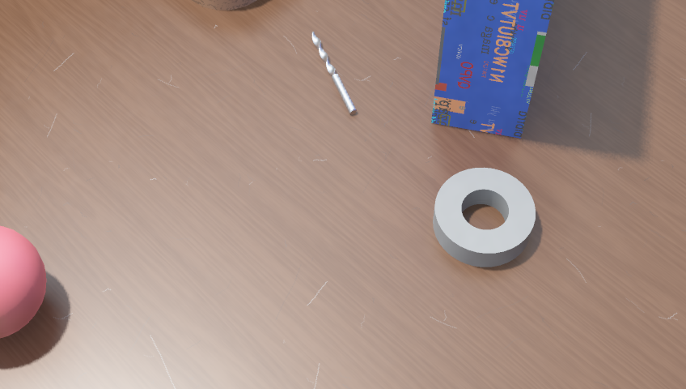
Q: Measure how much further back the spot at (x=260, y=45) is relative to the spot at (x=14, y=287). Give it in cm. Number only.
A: 17.5
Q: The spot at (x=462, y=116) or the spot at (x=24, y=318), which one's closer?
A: spot at (x=24, y=318)
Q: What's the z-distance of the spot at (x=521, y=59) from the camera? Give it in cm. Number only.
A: 66.8
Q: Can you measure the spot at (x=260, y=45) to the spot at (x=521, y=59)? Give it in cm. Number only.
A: 21.9
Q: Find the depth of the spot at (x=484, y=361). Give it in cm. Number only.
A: 64.8
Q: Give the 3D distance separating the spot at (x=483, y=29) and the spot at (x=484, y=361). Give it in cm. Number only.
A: 21.1
